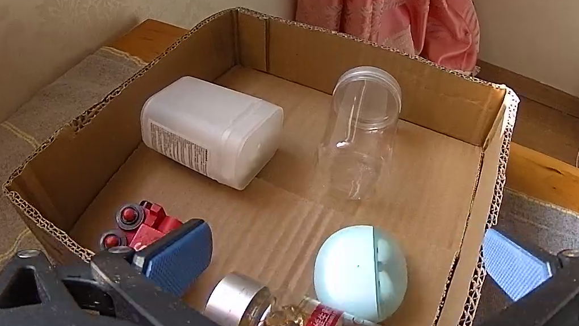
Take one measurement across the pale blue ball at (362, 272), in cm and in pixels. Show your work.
Real size ≈ 5.3 cm
Edge pixels: (314, 265), (407, 280)
Size in pixels = √((407 - 314)² + (280 - 265)²) = 94 px
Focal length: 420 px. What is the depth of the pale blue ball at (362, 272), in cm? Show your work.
Depth = focal length × real size / size in pixels = 420 × 5.3 / 94 = 23.7 cm
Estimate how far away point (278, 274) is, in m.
0.24
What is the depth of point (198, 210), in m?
0.26
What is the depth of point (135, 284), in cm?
7.2
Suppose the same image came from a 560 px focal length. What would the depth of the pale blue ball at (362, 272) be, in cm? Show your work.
Depth = focal length × real size / size in pixels = 560 × 5.3 / 94 = 31.6 cm
